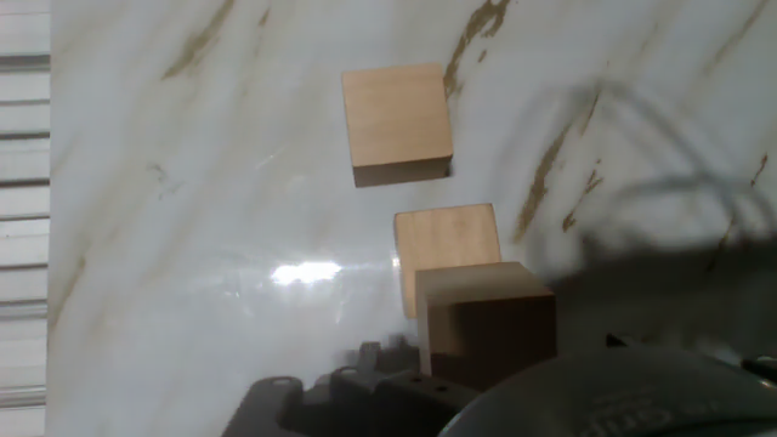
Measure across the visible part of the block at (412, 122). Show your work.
True span ≈ 4.9 cm
Edges: (349, 130), (449, 118)
Apparent span = √((449 - 349)² + (130 - 118)²) = 101 px
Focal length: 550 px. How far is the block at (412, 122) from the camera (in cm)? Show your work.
Depth = focal length × true span / apparent span = 550 × 4.9 / 101 = 26.7 cm
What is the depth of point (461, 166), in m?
0.32
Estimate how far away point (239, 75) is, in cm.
31.6
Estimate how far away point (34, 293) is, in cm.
29.7
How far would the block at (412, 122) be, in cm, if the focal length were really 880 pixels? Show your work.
Depth = focal length × true span / apparent span = 880 × 4.9 / 101 = 42.7 cm
